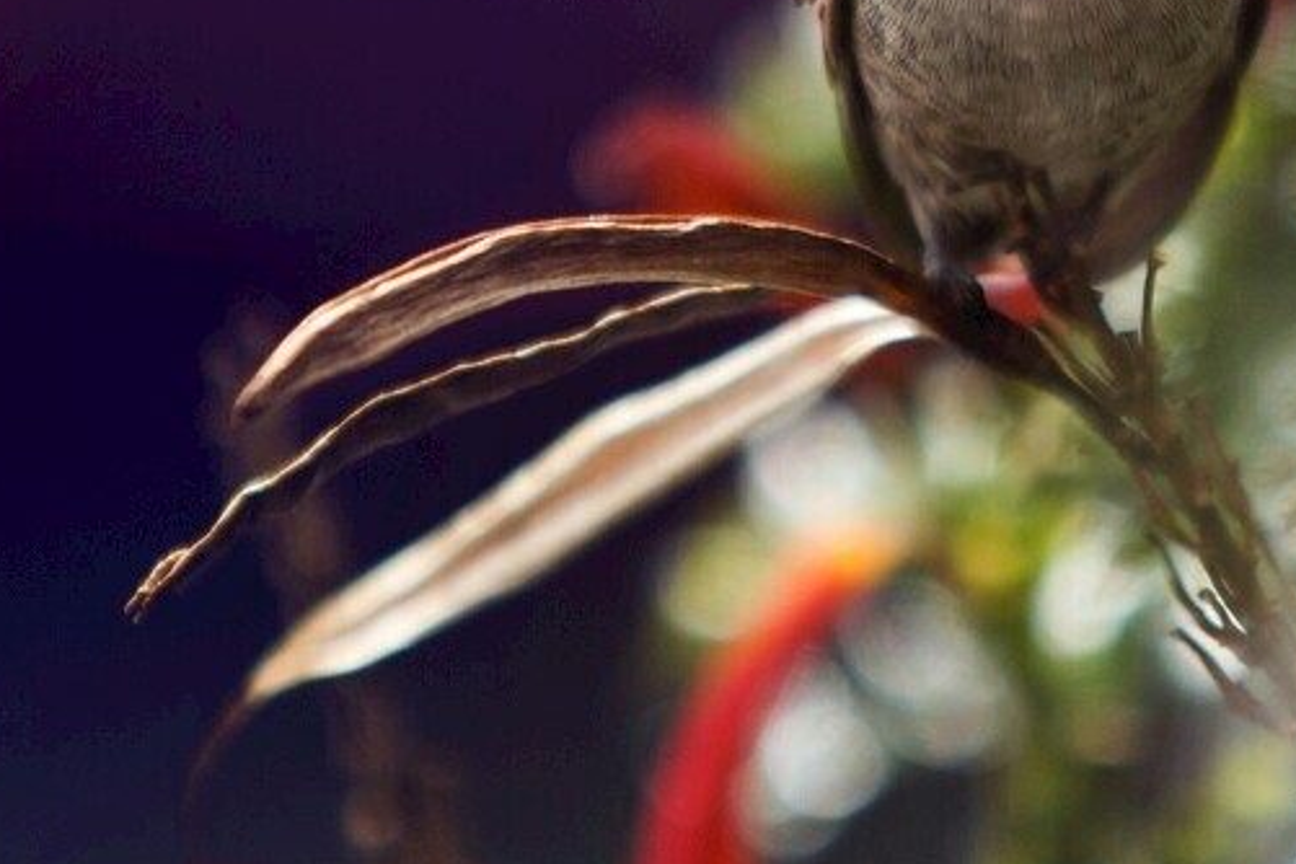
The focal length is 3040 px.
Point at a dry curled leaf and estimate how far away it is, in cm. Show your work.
Location: (601, 262)
Edges: (259, 366), (1007, 327)
Size in the image = sqrt((1007 - 259)**2 + (366 - 327)**2) = 749 px
Physical size ~ 5.1 cm
Depth = focal length * physical size / size in the image = 3040 * 5.1 / 749 = 20.7 cm
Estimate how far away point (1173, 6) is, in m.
0.26
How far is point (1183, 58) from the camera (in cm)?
25.8
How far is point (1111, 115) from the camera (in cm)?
26.0
